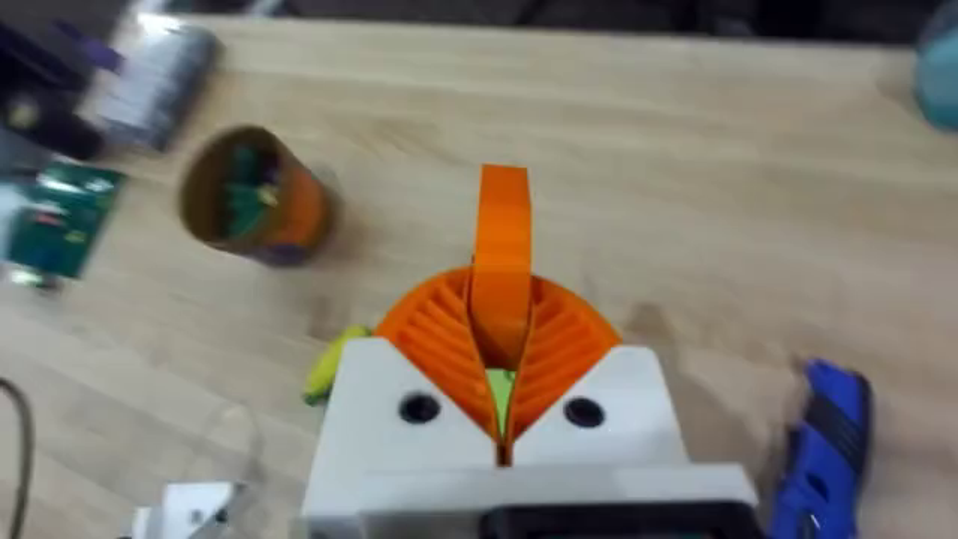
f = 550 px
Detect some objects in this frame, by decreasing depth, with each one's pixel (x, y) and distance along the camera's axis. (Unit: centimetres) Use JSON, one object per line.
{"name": "green circuit board", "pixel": [56, 232], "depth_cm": 77.6}
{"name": "orange cup", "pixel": [289, 231], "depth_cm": 58.7}
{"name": "blue utility knife", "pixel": [825, 470], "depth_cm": 39.6}

